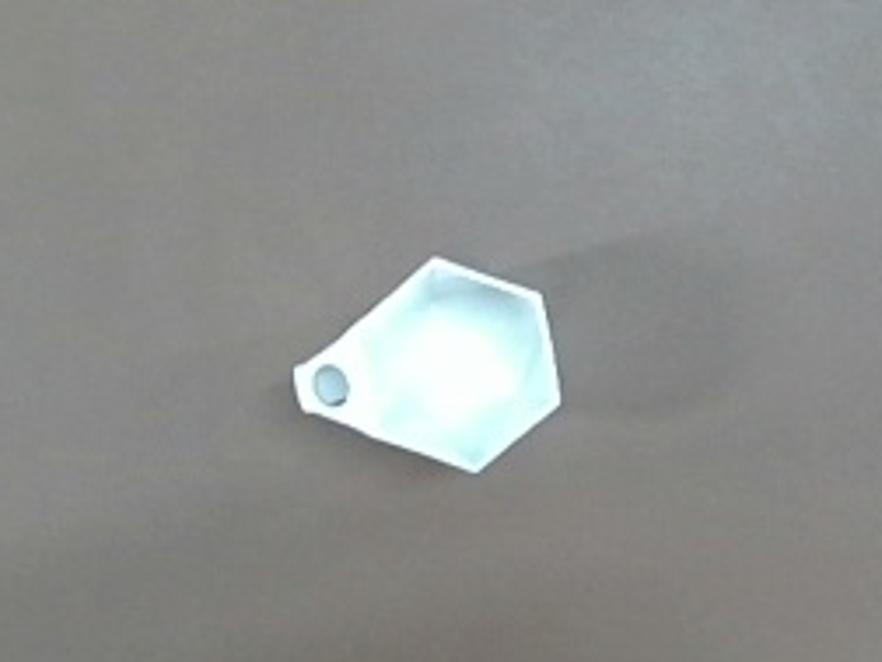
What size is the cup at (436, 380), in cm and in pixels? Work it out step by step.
Actual span: about 9.7 cm
Edges: (369, 435), (540, 296)
Span in pixels = sqrt((540 - 369)^2 + (435 - 296)^2) = 220 px
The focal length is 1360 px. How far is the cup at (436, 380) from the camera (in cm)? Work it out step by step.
Depth = focal length * actual span / span in pixels = 1360 * 9.7 / 220 = 60.0 cm
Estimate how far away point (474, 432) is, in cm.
60.9
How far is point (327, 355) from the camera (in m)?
0.587
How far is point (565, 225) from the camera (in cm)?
62.5
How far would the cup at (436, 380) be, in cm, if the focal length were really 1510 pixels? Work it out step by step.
Depth = focal length * actual span / span in pixels = 1510 * 9.7 / 220 = 66.6 cm
